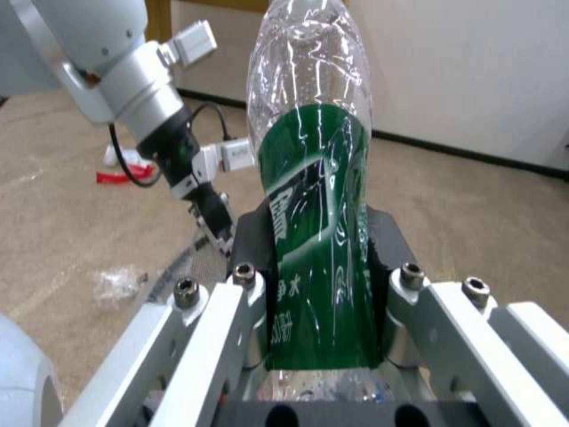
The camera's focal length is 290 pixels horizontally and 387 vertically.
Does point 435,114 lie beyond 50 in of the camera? yes
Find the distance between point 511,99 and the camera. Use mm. approx. 1949 mm
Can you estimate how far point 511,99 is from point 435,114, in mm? approx. 471 mm
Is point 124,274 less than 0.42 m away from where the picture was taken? no
